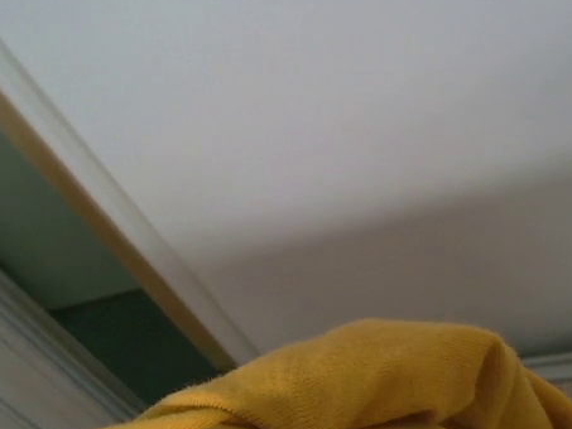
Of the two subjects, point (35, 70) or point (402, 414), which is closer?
point (402, 414)

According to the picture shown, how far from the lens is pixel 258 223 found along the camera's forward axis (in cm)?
74.4

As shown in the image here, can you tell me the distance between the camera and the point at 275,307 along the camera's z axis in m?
0.852

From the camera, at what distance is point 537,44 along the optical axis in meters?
0.488

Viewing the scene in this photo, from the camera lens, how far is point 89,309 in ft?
11.915

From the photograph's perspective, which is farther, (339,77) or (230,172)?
(230,172)

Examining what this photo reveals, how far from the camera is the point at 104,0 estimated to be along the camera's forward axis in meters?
0.606

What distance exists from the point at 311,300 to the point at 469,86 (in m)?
0.429

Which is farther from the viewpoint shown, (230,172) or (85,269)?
(85,269)

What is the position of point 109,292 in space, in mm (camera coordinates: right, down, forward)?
(-1225, 542, 3524)

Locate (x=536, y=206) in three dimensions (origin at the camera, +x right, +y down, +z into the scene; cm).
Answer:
(30.8, -1.0, 59.3)

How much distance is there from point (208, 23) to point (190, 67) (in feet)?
0.208

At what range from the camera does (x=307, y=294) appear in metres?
0.809

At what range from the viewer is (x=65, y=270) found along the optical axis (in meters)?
3.502

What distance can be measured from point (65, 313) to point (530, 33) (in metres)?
3.929

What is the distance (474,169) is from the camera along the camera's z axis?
0.588 metres

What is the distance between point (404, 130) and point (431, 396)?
54.7cm
